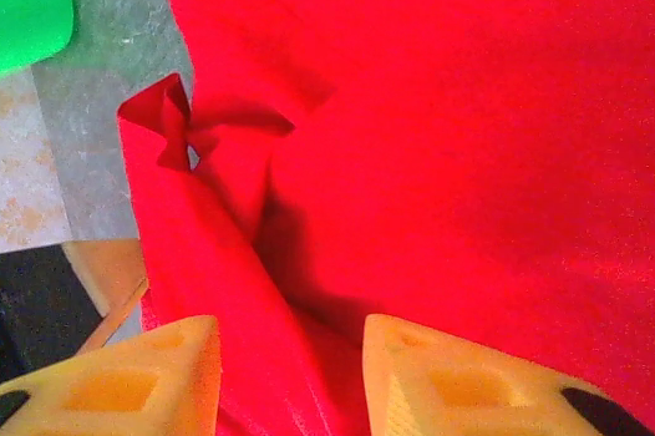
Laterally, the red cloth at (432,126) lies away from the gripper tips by 3 centimeters to the right.
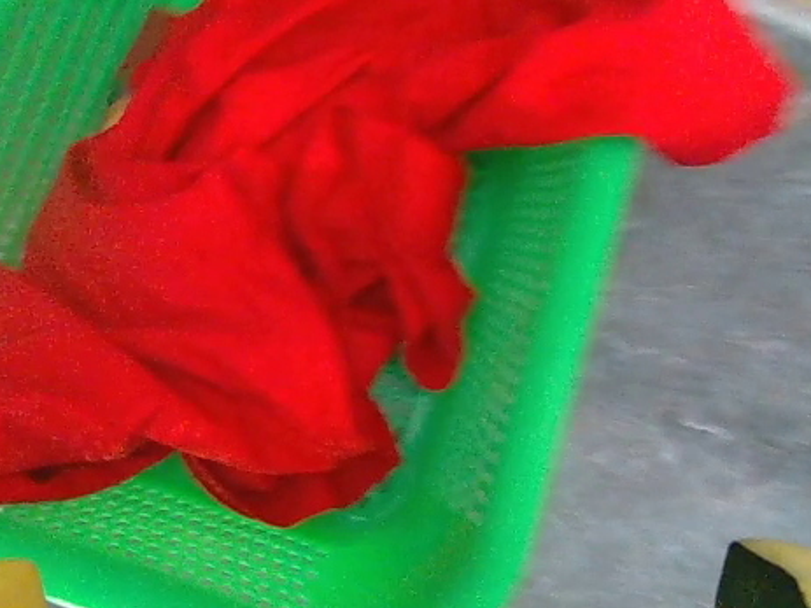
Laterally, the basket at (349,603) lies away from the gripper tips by 1 centimeter to the left.
